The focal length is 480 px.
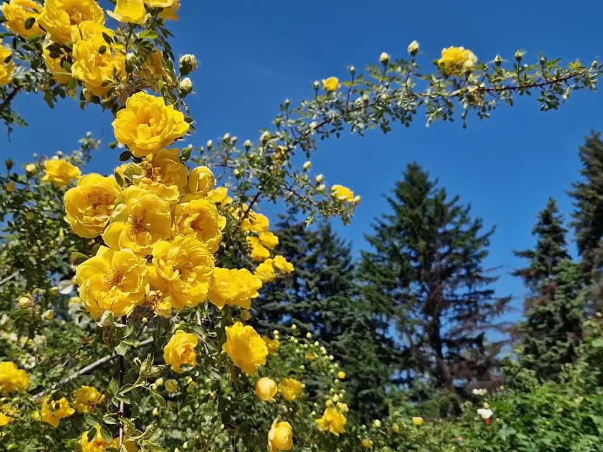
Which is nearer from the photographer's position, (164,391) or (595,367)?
(164,391)

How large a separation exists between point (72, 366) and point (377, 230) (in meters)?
17.0

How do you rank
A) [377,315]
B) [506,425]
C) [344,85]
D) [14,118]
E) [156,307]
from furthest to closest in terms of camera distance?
1. [377,315]
2. [506,425]
3. [344,85]
4. [14,118]
5. [156,307]

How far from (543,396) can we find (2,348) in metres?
3.52

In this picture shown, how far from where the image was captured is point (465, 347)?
56.1ft

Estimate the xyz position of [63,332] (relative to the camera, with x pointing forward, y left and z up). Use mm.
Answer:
(2239, 1164, -522)

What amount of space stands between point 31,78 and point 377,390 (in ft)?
42.5

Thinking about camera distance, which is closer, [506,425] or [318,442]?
[318,442]

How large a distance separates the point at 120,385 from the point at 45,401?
1065 millimetres

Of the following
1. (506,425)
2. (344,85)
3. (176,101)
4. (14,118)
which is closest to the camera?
(176,101)

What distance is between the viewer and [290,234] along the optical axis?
641 inches

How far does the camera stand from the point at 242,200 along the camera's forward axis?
2.32 m

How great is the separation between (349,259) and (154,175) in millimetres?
17603

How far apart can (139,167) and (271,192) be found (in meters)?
1.62

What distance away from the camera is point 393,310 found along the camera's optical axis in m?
16.3

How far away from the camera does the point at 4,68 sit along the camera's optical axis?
1.22 m

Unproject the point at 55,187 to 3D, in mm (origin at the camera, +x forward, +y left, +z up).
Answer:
(1736, 933, 145)

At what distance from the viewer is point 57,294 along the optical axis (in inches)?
78.7

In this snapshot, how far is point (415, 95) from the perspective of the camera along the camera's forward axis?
2089 millimetres

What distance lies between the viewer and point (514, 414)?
3502 millimetres

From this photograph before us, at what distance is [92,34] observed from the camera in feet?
2.72

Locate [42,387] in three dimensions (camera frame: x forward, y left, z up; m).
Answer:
(1.90, 1.08, -0.67)
